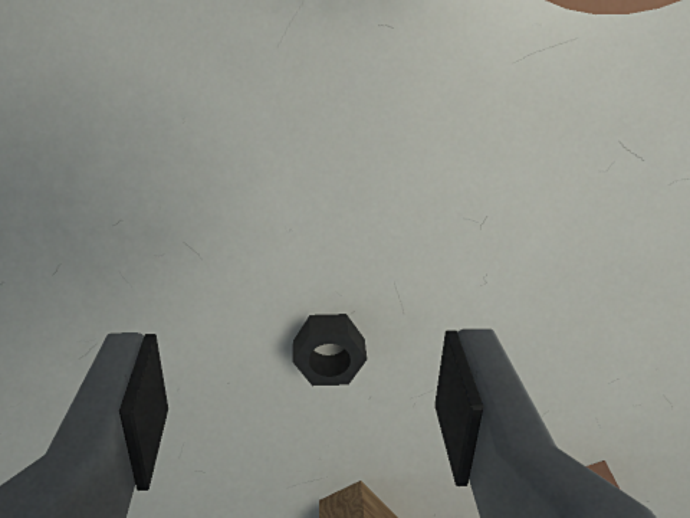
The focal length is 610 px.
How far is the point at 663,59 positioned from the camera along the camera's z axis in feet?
0.835

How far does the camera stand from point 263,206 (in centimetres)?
27.8

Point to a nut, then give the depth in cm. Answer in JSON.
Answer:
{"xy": [335, 363], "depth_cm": 31.6}

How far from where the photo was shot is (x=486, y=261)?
29.8 centimetres

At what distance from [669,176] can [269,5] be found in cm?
18.8

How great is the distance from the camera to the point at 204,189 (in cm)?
27.2

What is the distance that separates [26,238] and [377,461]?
0.228m

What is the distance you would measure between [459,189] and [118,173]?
0.152 metres

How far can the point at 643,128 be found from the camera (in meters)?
0.269

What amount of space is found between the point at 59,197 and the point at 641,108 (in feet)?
0.835

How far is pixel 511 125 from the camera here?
265 millimetres

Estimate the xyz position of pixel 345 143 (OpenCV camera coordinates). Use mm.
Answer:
(0, -50, 265)

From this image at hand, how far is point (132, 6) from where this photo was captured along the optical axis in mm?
232

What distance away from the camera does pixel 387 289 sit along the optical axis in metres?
0.304

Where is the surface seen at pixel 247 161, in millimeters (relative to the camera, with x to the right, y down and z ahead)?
(-42, -42, 267)
